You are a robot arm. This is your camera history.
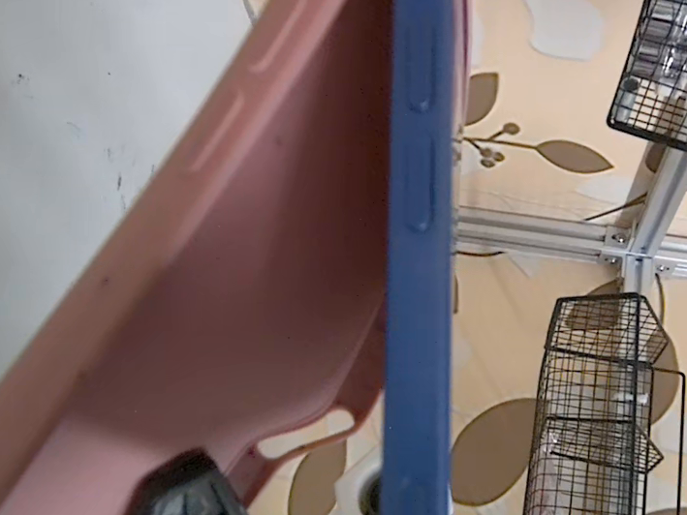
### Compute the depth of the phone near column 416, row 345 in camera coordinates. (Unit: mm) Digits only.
72

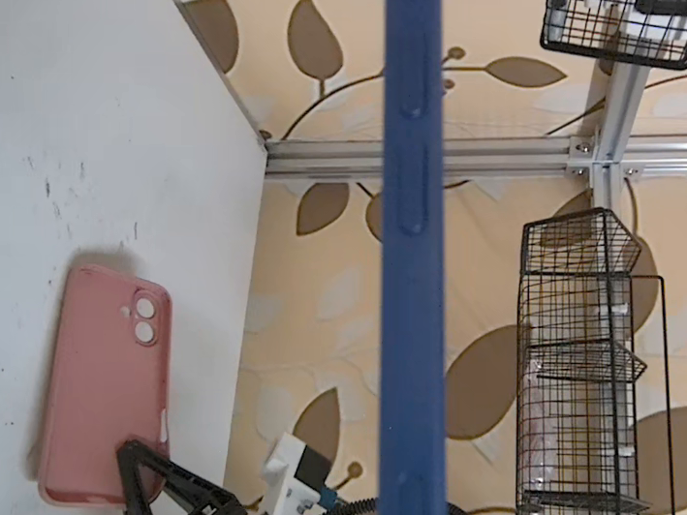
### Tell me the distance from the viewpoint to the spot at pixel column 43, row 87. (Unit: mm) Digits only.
440

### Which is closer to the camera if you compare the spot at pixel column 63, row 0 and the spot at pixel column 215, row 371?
spot at pixel column 63, row 0

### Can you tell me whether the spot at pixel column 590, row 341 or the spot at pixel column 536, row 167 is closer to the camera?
spot at pixel column 590, row 341

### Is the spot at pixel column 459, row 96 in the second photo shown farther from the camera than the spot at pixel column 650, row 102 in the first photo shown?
yep

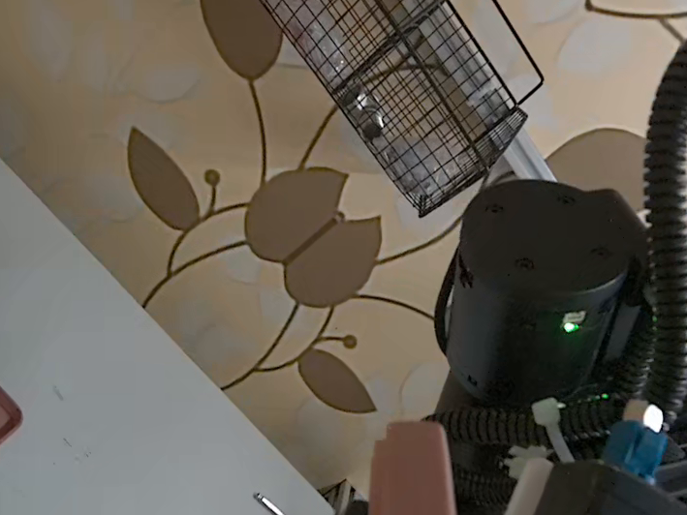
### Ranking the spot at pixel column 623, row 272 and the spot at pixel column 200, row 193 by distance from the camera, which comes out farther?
spot at pixel column 200, row 193

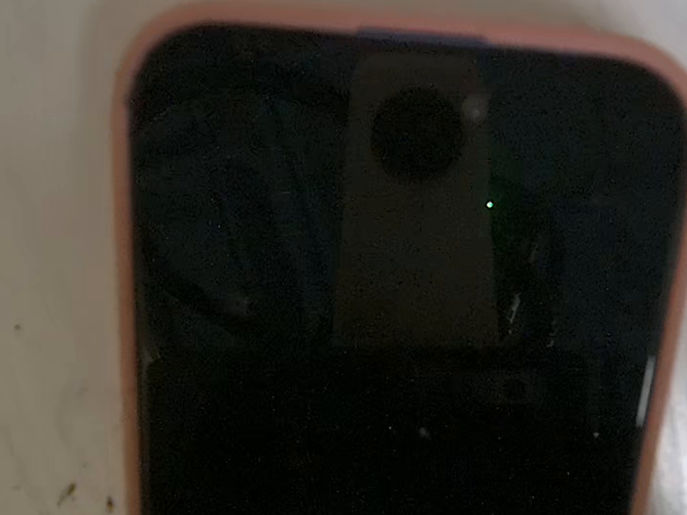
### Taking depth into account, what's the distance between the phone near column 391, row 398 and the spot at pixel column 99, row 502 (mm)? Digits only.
52

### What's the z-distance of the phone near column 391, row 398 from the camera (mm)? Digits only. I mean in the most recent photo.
88

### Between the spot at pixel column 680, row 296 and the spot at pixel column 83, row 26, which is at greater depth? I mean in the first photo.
spot at pixel column 680, row 296

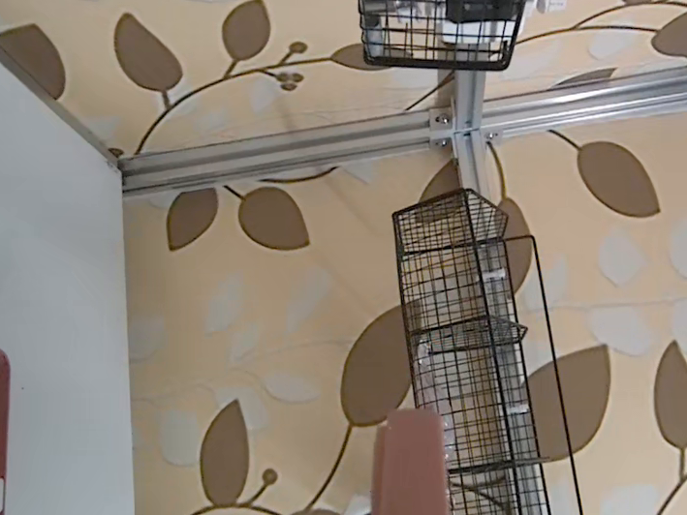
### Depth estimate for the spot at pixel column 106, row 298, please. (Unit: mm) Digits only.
690

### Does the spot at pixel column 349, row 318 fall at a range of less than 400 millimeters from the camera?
nope

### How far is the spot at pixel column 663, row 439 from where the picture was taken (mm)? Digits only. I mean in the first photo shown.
663

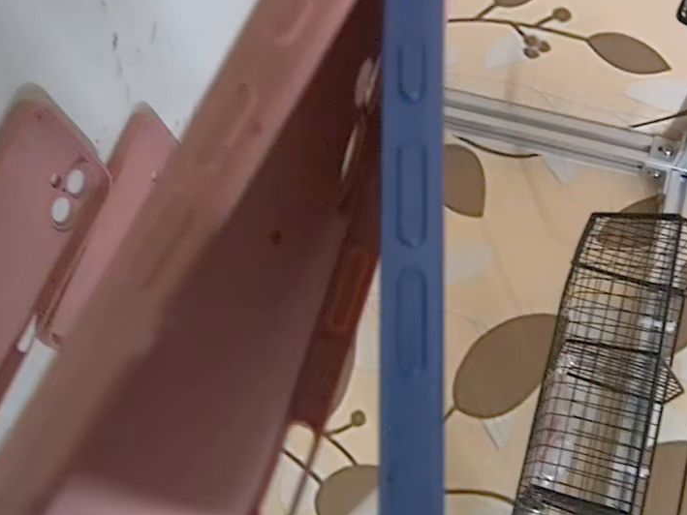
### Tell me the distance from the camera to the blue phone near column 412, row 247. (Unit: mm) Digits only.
76

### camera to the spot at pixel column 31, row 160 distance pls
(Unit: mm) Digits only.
363

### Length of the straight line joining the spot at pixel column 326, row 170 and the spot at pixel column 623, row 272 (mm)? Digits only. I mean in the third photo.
530

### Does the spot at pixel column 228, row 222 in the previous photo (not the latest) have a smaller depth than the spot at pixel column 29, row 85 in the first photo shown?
nope

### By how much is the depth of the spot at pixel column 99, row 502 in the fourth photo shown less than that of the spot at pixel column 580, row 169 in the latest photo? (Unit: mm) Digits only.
645

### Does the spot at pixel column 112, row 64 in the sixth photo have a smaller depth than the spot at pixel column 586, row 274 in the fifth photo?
yep

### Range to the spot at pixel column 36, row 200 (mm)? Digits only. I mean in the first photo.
384

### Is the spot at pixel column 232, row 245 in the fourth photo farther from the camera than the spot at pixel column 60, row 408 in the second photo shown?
nope

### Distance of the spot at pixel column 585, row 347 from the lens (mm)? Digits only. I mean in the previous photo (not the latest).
705

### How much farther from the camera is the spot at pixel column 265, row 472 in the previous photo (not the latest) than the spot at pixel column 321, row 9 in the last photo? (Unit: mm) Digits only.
651

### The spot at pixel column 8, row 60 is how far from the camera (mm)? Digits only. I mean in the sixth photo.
343

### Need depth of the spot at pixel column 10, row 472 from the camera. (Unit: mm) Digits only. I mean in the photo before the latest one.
501

